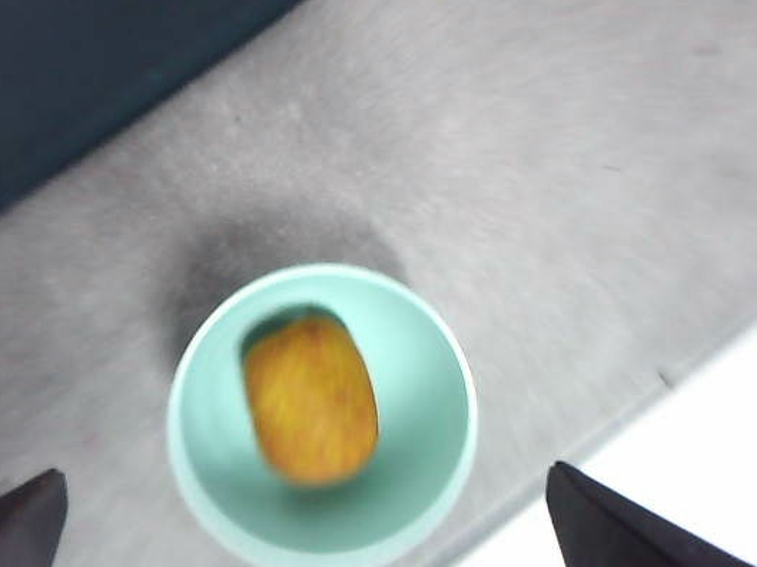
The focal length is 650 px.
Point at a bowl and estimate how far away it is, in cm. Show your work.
Location: (418, 483)
Opposite edges: (168, 420), (477, 420)
Size in the image = 477 - 168 = 309 px
Actual size ≈ 12.5 cm
Distance from the camera = focal length · actual size / size in the image = 650 · 12.5 / 309 = 26.3 cm
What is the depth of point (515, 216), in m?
0.320
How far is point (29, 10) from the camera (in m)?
0.291
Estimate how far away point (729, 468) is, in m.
0.335
